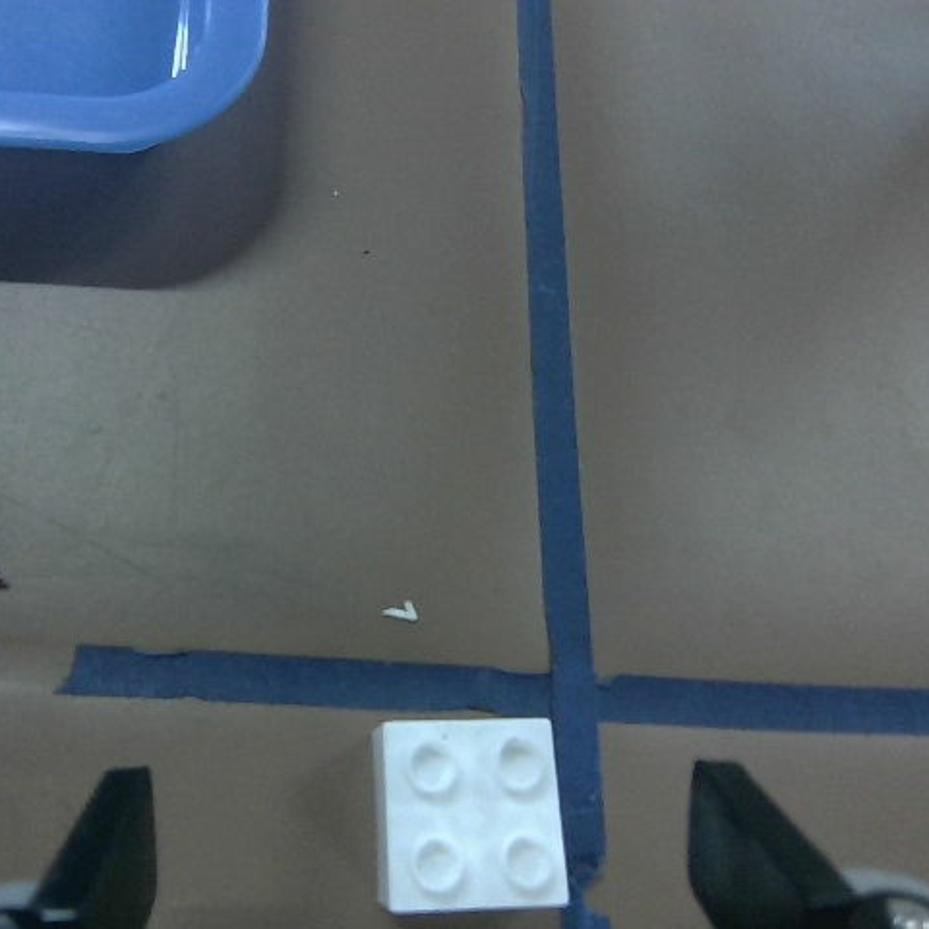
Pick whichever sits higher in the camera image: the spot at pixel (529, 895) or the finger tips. the finger tips
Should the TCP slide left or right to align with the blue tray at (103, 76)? left
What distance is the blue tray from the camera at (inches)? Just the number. 9.3
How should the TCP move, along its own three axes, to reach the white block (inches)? 0.4 to the right; 0.2 down; 0.0 forward
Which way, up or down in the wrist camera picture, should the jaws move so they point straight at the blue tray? up
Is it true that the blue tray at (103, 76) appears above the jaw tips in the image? yes
